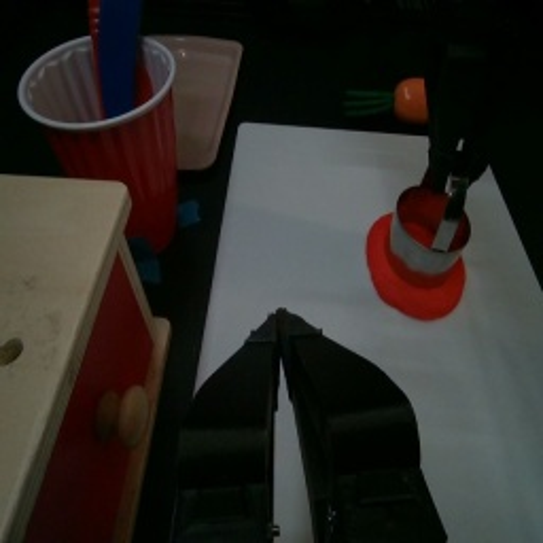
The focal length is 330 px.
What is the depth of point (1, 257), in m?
0.143
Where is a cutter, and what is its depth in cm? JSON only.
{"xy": [429, 232], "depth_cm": 24.8}
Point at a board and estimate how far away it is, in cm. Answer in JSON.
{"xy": [340, 289], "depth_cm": 26.6}
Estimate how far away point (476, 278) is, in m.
0.273
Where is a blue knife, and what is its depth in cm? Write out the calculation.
Pixel: (113, 32)
Endpoints: (99, 56), (137, 59)
Span in the image = sqrt((137 - 99)^2 + (59 - 56)^2) = 38 px
Actual span ≈ 2.5 cm
Depth = focal length * actual span / span in the image = 330 * 2.5 / 38 = 21.7 cm
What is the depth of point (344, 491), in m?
0.069
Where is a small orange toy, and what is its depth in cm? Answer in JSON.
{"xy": [408, 96], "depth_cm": 35.8}
